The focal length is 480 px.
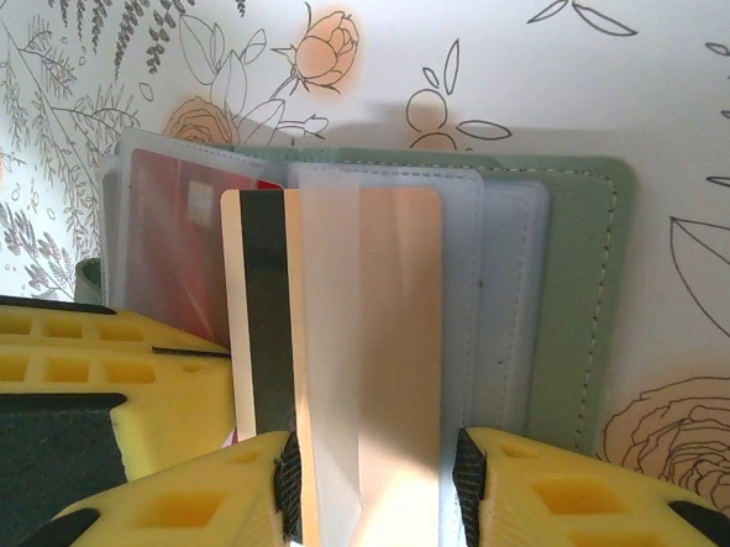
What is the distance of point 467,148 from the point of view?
95 millimetres

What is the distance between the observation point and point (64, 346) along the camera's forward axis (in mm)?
108

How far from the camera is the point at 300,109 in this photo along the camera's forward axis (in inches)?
4.70

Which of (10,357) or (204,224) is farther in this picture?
(204,224)

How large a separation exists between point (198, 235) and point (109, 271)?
0.043 m

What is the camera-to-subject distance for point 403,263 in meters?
0.088

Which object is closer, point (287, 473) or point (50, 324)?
point (287, 473)

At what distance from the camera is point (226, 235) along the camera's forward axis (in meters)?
0.110

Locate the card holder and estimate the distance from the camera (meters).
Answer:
(581,293), 0.083 meters

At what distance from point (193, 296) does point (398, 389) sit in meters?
0.066

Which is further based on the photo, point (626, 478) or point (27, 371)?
point (27, 371)

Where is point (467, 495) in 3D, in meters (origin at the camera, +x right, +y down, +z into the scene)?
(0.019, 0.040, 0.087)

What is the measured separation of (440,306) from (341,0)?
74mm

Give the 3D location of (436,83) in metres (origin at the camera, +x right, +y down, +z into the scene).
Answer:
(0.015, -0.039, 0.097)

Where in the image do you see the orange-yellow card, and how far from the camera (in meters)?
[395, 342], 0.091 meters

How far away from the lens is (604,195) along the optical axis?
0.081 meters

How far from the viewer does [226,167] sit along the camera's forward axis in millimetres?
119

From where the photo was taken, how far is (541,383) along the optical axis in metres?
0.087

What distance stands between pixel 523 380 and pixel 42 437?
8.7 cm
